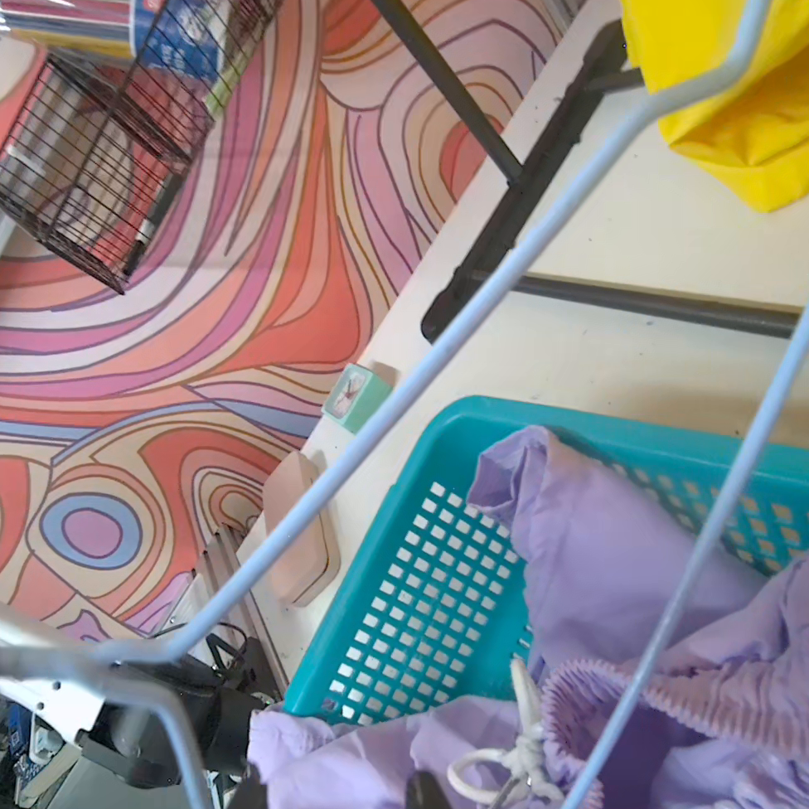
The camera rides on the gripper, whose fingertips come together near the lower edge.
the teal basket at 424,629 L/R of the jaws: right
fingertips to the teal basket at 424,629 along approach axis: 8.4 inches
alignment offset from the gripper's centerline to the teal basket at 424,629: 2.0 inches to the right / 5.6 inches down
